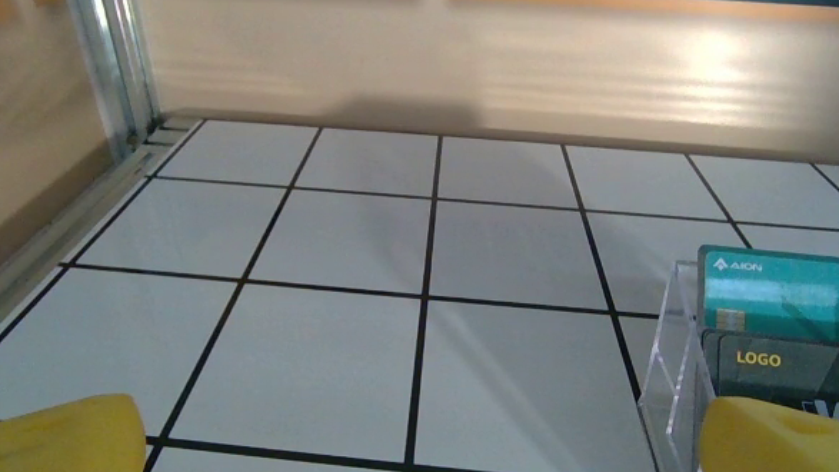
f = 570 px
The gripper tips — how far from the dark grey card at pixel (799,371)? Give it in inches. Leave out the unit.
6.8
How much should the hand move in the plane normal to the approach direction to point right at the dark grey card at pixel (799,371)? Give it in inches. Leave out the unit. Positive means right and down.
(5.3, 2.5)
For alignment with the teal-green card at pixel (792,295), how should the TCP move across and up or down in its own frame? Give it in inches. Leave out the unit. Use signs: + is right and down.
(5.8, 2.0)
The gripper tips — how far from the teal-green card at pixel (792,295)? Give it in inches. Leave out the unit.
7.6
